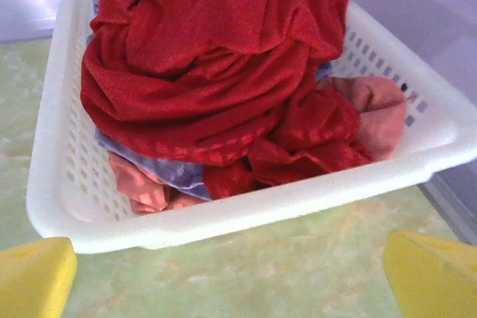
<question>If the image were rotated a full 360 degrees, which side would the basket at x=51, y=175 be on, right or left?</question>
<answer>left</answer>
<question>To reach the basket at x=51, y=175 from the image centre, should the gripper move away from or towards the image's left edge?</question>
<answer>towards</answer>
